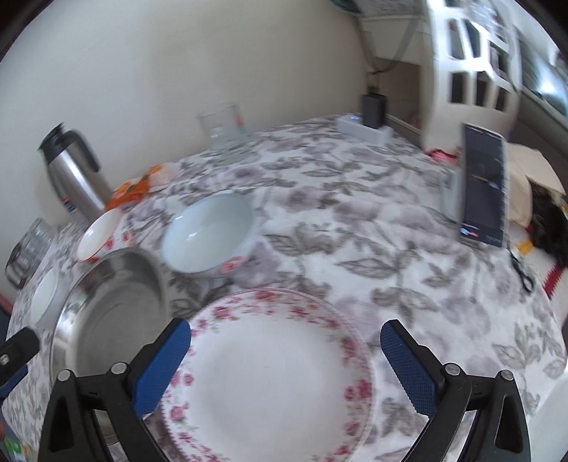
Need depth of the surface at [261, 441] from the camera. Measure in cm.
12.5 cm
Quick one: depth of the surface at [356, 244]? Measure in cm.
24.5 cm
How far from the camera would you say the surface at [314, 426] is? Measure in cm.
12.8 cm
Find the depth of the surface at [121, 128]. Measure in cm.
44.4 cm
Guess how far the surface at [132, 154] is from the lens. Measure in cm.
50.1 cm
